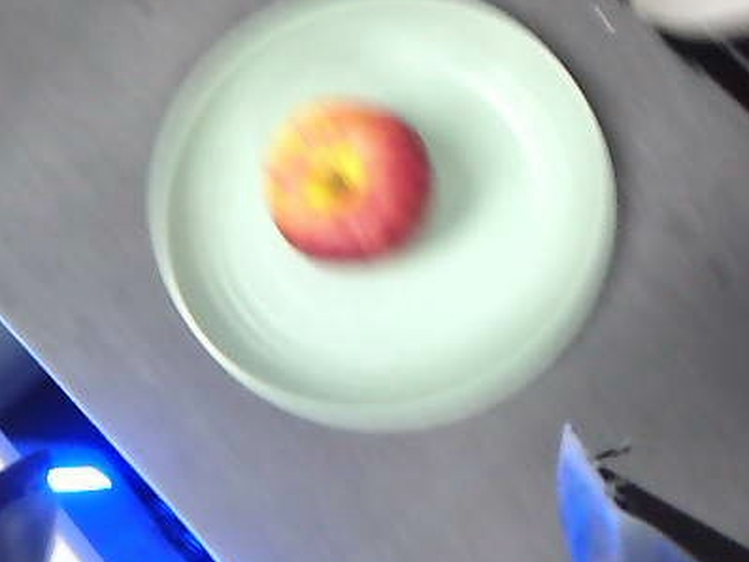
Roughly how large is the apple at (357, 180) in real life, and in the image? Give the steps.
True span ≈ 6.5 cm
Edge pixels: (266, 180), (431, 180)
Span in the image = 431 - 266 = 165 px
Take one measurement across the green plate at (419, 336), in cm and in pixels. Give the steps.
True span ≈ 19.8 cm
Edge pixels: (187, 324), (576, 84)
Span in the image = √((576 - 187)² + (324 - 84)²) = 457 px
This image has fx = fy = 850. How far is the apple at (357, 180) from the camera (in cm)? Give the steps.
Distance from the camera = focal length × true span / span in the image = 850 × 6.5 / 165 = 33.5 cm
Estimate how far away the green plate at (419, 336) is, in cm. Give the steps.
Distance from the camera = focal length × true span / span in the image = 850 × 19.8 / 457 = 36.8 cm
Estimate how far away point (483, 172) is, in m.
0.389
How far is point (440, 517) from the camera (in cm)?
38.2
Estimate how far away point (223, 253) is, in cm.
39.1
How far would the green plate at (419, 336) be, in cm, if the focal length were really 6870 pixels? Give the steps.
Distance from the camera = focal length × true span / span in the image = 6870 × 19.8 / 457 = 297.6 cm
